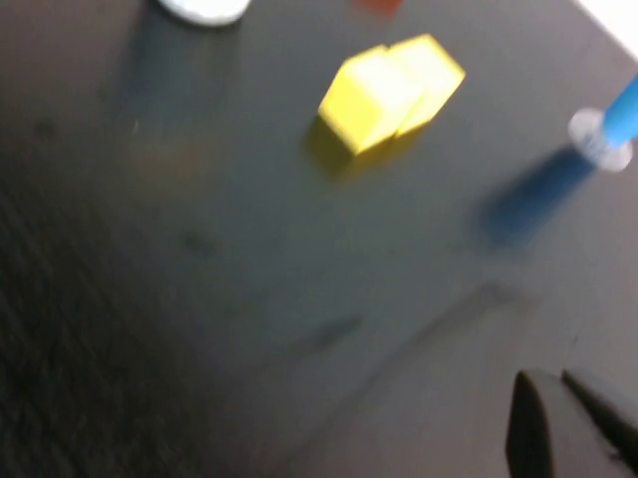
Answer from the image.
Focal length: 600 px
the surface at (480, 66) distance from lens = 43 cm
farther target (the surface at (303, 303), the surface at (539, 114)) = The surface at (539, 114)
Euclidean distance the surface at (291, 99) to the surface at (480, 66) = 16 cm
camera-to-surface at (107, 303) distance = 25 cm
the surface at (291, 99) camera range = 35 cm
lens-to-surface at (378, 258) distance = 32 cm
